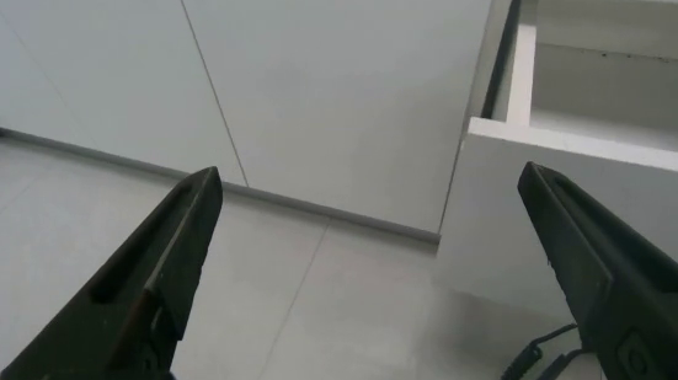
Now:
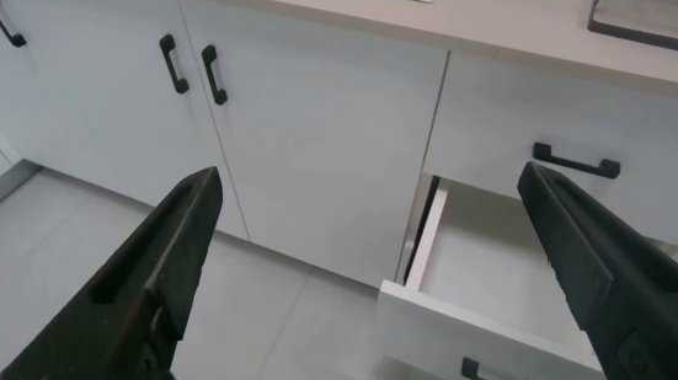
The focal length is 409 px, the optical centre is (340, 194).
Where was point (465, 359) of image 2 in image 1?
hidden
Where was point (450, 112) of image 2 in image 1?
out of view
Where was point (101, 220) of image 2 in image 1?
[69, 186]
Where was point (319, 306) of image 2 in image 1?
[343, 264]
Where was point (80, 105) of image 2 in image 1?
[4, 4]
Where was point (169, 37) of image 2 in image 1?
out of view
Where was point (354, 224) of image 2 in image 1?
[387, 124]
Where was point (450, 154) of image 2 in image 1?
out of view
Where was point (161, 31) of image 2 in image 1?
out of view
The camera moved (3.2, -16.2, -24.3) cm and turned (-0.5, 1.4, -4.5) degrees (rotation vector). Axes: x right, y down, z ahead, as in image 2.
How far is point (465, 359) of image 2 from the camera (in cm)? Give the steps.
In image 1: hidden, so can't triangulate
Estimated depth ≈ 56.4 cm
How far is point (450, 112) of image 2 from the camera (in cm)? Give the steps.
In image 1: out of view, so can't triangulate
Estimated depth ≈ 55.2 cm
